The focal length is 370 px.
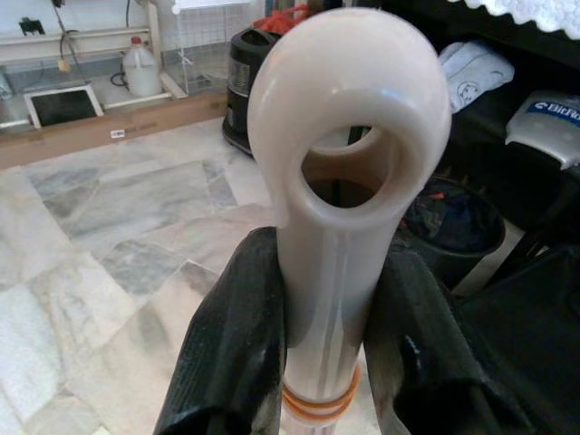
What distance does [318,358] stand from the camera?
0.089 meters

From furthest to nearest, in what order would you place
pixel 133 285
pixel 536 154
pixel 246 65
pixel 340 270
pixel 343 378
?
1. pixel 246 65
2. pixel 133 285
3. pixel 536 154
4. pixel 343 378
5. pixel 340 270

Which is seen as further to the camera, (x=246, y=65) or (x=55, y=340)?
(x=246, y=65)

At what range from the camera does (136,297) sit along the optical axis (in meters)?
0.933

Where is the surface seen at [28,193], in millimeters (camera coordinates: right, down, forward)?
(-829, -73, 1151)

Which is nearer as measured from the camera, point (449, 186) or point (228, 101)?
point (449, 186)

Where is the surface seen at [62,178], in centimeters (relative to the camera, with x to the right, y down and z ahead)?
(-76.3, -12.5, 121.3)

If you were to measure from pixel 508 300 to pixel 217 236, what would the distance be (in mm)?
771

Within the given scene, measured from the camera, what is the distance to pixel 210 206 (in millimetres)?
1194

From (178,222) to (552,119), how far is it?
1000 mm

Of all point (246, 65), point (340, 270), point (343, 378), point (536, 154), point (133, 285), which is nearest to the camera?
point (340, 270)

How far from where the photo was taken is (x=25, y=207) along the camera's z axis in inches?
43.59

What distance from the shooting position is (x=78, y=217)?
1102mm

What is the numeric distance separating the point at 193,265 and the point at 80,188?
1.659ft

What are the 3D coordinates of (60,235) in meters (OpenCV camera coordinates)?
(-0.664, 0.053, 1.048)

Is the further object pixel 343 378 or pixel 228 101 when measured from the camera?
pixel 228 101

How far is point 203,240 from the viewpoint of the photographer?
3.570 ft

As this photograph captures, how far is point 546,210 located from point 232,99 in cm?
101.2

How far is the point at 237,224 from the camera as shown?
3.765 ft

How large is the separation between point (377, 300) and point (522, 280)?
0.912 m

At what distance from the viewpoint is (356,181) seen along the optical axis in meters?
0.069

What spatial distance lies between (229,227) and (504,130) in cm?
77.5

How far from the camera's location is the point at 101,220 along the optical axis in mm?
1103
